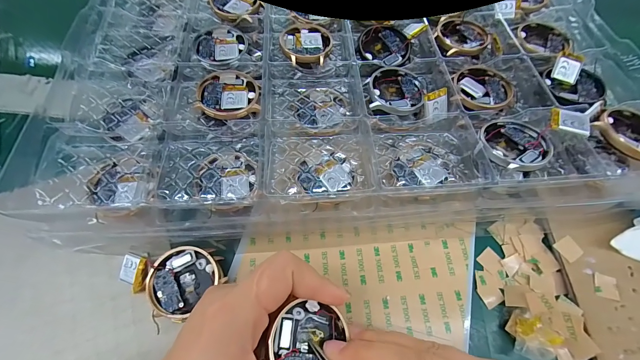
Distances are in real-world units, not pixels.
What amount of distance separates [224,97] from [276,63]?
0.060 meters

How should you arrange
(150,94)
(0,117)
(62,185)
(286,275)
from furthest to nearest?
(0,117) → (150,94) → (62,185) → (286,275)

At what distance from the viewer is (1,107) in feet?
0.866

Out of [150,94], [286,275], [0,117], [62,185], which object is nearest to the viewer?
[286,275]

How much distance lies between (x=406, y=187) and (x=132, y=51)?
249mm

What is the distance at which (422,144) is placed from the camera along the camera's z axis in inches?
8.34

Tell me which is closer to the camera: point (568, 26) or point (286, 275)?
point (286, 275)

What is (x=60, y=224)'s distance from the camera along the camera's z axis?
0.190 m

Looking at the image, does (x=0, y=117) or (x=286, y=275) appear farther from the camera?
(x=0, y=117)

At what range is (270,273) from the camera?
0.143 metres

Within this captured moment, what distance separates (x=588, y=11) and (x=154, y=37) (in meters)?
0.389

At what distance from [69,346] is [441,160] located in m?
0.269

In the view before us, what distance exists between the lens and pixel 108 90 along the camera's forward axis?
0.221m

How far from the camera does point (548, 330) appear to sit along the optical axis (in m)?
0.185

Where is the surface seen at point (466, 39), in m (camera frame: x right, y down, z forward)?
(0.131, -0.126, 0.265)

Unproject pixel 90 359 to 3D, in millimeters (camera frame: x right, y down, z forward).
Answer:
(-144, 112, 186)

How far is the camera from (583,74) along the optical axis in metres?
0.240

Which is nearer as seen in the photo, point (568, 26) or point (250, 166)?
point (250, 166)

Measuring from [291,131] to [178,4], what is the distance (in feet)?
0.593

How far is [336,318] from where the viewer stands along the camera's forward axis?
16.4cm

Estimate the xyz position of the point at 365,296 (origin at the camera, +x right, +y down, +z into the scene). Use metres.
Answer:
(0.032, 0.082, 0.208)

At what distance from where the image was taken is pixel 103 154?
7.79 inches

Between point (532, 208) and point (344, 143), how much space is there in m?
0.156
